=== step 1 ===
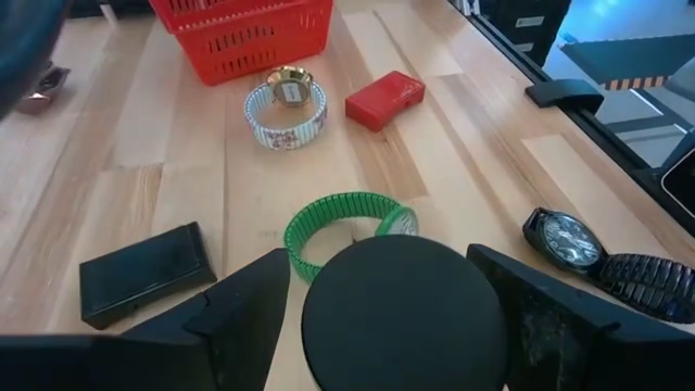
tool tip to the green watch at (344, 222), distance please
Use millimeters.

about 109 mm

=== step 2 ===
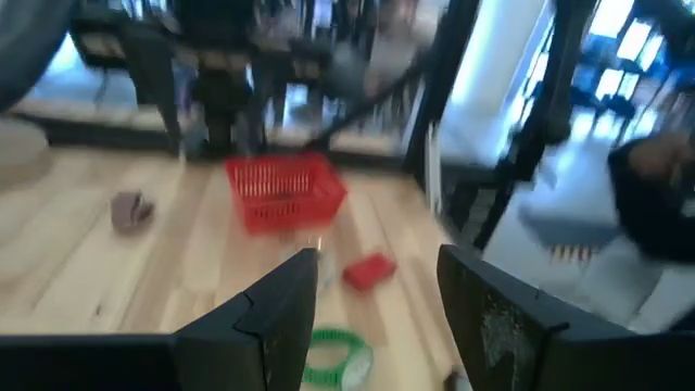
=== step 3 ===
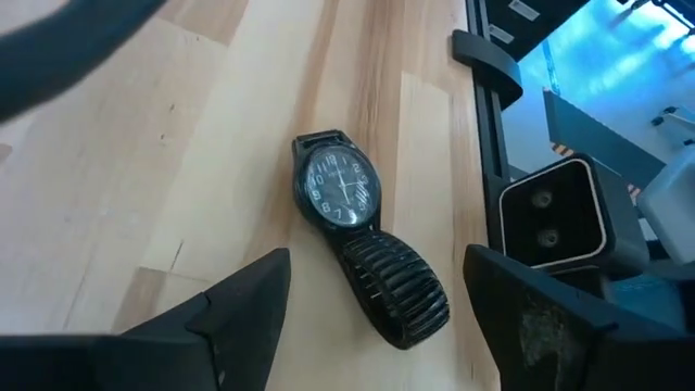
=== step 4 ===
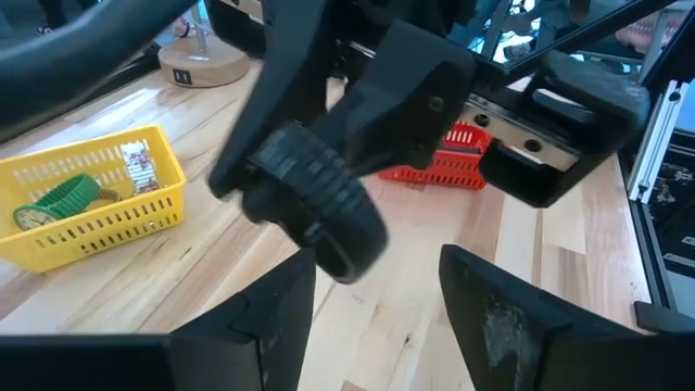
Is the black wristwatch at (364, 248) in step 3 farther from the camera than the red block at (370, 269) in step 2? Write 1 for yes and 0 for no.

0

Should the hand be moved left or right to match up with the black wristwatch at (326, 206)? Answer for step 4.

left

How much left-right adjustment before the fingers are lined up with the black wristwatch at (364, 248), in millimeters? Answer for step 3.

5 mm left

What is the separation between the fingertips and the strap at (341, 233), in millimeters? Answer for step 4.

about 17 mm

